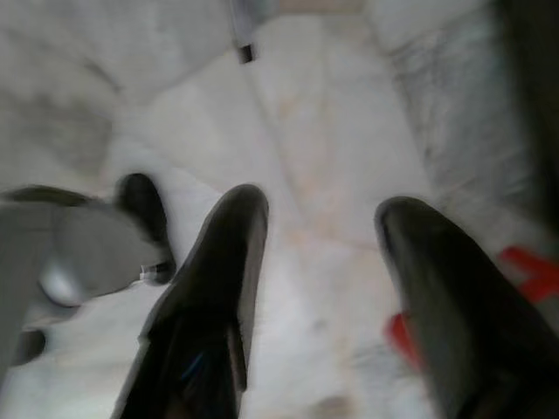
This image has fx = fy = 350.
From where the picture was taken, the spot at pixel <236, 148> is about 61.7 centimetres away.
Of the spot at pixel <196, 88> and the spot at pixel <527, 167>, the more remote from the camera is the spot at pixel <527, 167>.
Relative to the camera, the spot at pixel <296, 195> sits at a depth of 64.8 centimetres.
As for the spot at pixel <164, 34> and the spot at pixel <444, 56>, the farther away is the spot at pixel <444, 56>.
From the lens, the spot at pixel <152, 200> is about 58.4 centimetres away.
The real-world distance between the spot at pixel <444, 56> and the spot at pixel <152, 200> is approximately 59.4 centimetres.
In the real scene, the spot at pixel <164, 34> and the spot at pixel <296, 195> are separated by 34.5 centimetres, point to point.
